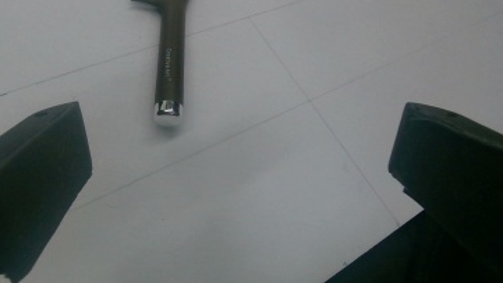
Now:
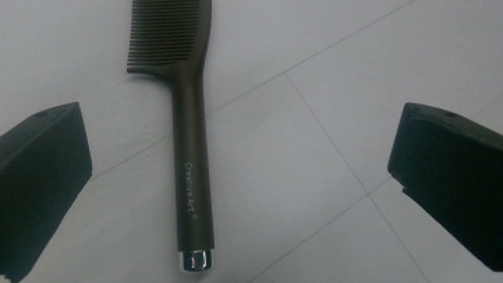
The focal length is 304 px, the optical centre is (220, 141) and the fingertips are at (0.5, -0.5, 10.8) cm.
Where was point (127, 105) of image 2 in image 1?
[127, 22]
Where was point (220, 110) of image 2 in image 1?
[198, 34]
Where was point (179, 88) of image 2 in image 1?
[167, 13]
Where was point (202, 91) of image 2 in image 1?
[185, 17]
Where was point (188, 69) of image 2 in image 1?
out of view
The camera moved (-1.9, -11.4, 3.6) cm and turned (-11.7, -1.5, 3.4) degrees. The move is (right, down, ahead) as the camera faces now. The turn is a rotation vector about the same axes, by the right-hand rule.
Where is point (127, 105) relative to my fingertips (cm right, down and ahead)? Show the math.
Match in image 1: (127, 22)
Lens distortion: small
Corrected for the turn = (127, 22) rotated by (11.7, 1.5, -3.4) degrees = (117, -49)
Shift in y = -49 - 105 = -154 px
Pixels from centre = -49 - 141 = -190 px
Depth = (focal length * move down - pixels from centre * move ahead) / shift = (304 * (-11.4) - (-190) * 3.6) / (-154) = (-3465.6 - (-684)) / (-154) = -2781.6 / (-154) = 18.1 cm
Right of the camera = (x - centre x) * depth / focal length = (127 - 220) * 18.1 / 304 = -5.5 cm
Down from the camera = (y - centre y) * depth / focal length = (105 - 141) * 18.1 / 304 = -2.1 cm
Offset = (right, down, depth) - fingertips = (-5.5, -2.1, 18.1) - (0.5, -0.5, 10.8) = (-6.0, -1.6, 7.3) cm
Would the fingertips close on that exact spot? no
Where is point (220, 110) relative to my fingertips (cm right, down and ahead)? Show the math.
Match in image 1: (198, 34)
Lens distortion: small
Corrected for the turn = (198, 34) rotated by (11.7, 1.5, -3.4) degrees = (195, -40)
Shift in y = -40 - 110 = -150 px
Pixels from centre = -40 - 141 = -181 px
Depth = (focal length * move down - pixels from centre * move ahead) / shift = (304 * (-11.4) - (-181) * 3.6) / (-150) = (-3465.6 - (-651.6)) / (-150) = -2814 / (-150) = 18.8 cm
Right of the camera = (x - centre x) * depth / focal length = (220 - 220) * 18.8 / 304 = 0.0 cm
Down from the camera = (y - centre y) * depth / focal length = (110 - 141) * 18.8 / 304 = -1.9 cm
Offset = (right, down, depth) - fingertips = (0.0, -1.9, 18.8) - (0.5, -0.5, 10.8) = (-0.5, -1.4, 8.0) cm
Would the fingertips close on that exact spot? no
